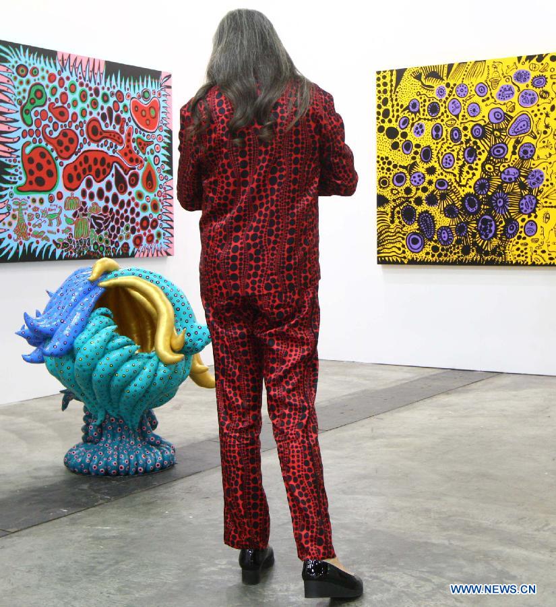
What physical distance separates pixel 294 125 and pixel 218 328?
1.94 feet

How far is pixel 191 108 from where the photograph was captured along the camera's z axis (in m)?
2.47

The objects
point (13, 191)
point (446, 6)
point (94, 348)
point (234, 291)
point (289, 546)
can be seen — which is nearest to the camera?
point (234, 291)

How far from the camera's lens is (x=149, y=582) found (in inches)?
104

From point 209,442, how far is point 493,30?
383 centimetres

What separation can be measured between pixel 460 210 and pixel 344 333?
1.38 meters

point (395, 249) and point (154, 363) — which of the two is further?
point (395, 249)

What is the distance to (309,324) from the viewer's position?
97.8 inches

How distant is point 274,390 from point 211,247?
429 mm

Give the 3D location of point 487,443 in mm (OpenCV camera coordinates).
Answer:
(1006, 671, 4348)

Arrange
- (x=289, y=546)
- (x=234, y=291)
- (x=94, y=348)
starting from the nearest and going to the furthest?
(x=234, y=291) < (x=289, y=546) < (x=94, y=348)

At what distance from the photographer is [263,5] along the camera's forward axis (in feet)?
24.3

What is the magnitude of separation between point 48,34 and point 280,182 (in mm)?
3923

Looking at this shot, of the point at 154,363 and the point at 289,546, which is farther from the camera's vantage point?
the point at 154,363

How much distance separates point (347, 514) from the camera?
327cm

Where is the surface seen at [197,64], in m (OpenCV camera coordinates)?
(-0.63, -1.86, 7.04)

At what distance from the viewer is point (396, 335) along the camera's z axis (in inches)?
279

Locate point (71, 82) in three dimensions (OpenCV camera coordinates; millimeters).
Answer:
(-1333, -1422, 5836)

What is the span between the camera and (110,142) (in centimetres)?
612

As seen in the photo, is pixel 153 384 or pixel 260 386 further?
pixel 153 384

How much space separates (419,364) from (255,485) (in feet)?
15.0

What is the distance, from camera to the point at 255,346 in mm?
2516

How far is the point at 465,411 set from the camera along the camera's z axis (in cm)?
514
